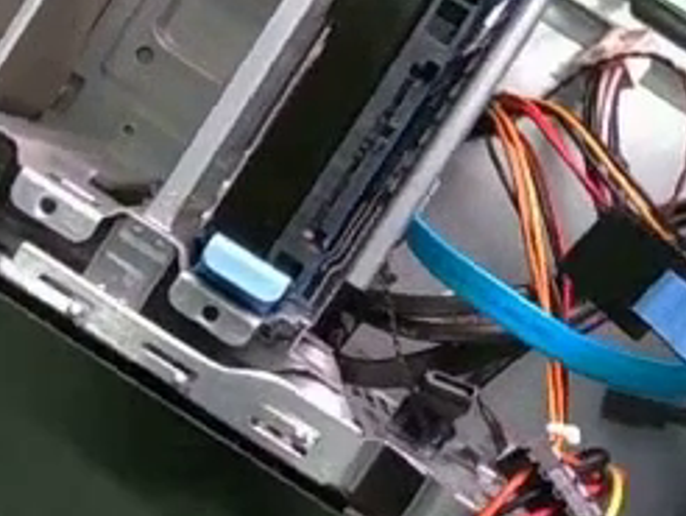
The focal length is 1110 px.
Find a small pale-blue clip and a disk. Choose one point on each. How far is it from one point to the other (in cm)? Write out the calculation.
Small pale-blue clip: at (244, 269), depth ≈ 20.0 cm
Disk: at (397, 99), depth ≈ 20.7 cm
Gap across the image ≈ 4.3 cm
Depth gap = 20.7 - 20.0 = 0.7 cm
Distance = √(gap across the image² + depth gap²) = √(4.3² + 0.7²) = 4.4 cm
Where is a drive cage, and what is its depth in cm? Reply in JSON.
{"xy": [171, 1], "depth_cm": 35.9}
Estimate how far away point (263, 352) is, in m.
0.210
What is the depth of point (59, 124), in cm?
35.8
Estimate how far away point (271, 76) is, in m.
0.210
